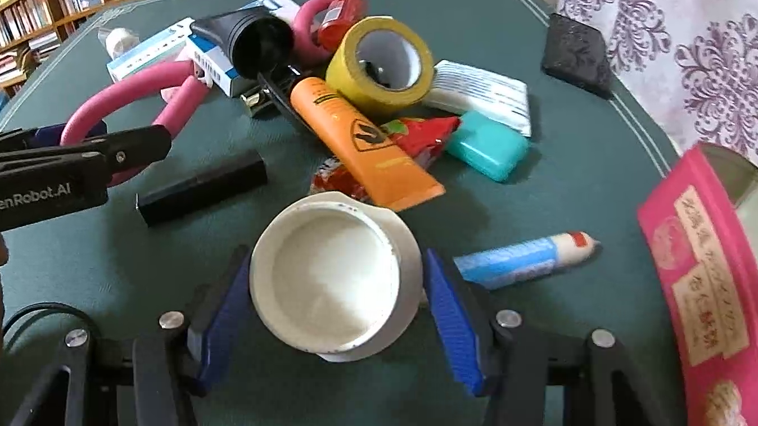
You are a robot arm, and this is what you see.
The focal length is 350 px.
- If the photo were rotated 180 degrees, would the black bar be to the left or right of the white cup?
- Right.
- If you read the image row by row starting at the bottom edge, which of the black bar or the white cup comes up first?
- The white cup.
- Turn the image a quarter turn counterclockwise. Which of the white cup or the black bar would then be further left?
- The black bar.
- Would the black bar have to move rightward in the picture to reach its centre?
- Yes.
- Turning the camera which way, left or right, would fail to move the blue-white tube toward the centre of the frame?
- Left.
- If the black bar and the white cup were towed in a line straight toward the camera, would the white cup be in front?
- Yes.
